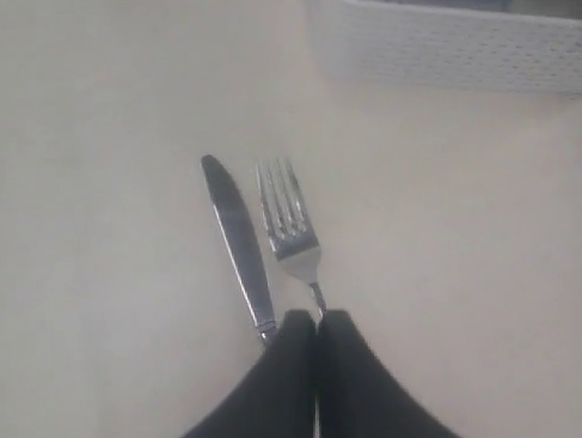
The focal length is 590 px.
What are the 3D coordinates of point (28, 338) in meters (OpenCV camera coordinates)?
(-0.131, 0.059, 0.306)

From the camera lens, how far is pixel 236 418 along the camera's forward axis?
0.08m

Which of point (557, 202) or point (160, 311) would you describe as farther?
point (557, 202)

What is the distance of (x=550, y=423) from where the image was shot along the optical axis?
1.057 ft

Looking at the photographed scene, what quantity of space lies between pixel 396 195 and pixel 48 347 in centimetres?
20.3

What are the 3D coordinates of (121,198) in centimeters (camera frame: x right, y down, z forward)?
(-9.2, -1.1, 32.7)

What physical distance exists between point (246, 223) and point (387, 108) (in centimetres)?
11.3

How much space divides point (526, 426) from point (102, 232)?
253 mm

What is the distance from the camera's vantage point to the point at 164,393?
0.31 meters

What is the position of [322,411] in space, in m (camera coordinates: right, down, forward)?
(0.005, 0.032, 0.100)

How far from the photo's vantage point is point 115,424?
30.1 cm

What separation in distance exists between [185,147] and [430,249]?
153 millimetres

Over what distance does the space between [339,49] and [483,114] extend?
0.337 feet

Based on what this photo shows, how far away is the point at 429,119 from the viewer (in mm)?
358

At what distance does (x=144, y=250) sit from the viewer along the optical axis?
32.2 cm

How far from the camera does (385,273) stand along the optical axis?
1.094 feet

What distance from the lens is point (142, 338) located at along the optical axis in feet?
1.02

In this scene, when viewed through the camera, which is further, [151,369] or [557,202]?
[557,202]

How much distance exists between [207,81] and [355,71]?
88 millimetres

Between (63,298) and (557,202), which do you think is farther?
(557,202)

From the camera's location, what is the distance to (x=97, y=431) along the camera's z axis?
0.983 feet
